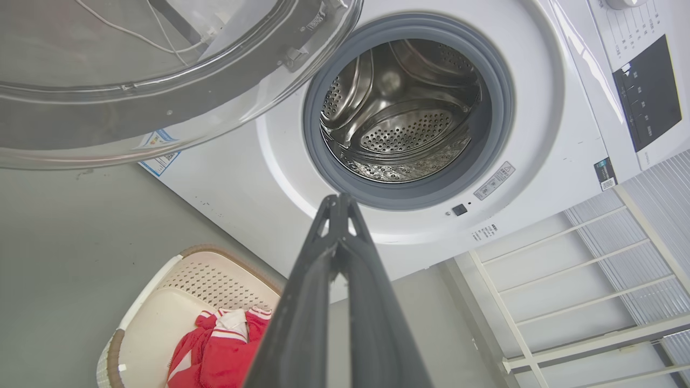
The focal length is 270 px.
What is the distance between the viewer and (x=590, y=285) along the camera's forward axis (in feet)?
4.87

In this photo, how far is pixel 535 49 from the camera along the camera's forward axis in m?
0.36

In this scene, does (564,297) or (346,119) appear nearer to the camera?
(346,119)

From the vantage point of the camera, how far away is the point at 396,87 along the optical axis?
0.78 m

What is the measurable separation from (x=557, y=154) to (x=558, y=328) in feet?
5.60

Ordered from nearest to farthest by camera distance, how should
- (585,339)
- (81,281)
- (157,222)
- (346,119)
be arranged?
(81,281), (157,222), (346,119), (585,339)

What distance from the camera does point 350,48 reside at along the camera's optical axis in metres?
0.39

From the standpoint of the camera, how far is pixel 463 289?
6.038 ft

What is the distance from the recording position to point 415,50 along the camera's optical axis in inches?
27.71

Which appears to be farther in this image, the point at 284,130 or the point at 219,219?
the point at 219,219

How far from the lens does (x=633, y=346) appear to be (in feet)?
4.23

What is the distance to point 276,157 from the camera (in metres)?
0.51

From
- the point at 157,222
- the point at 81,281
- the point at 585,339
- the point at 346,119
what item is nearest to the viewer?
the point at 81,281

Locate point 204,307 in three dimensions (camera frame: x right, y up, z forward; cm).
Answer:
(-27.5, -24.1, 52.3)

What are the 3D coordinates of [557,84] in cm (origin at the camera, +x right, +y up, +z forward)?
(31.4, 14.9, 37.7)

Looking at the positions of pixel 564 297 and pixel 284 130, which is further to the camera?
pixel 564 297

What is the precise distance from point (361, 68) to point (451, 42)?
41.9cm

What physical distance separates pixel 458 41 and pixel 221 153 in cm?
44.2

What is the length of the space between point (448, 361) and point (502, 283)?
0.81 meters

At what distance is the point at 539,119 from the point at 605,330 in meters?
1.77

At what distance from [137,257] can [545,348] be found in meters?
2.10

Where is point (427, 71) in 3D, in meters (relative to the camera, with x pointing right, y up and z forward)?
(0.237, 0.323, 0.739)

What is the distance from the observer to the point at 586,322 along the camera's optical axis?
1.45 m
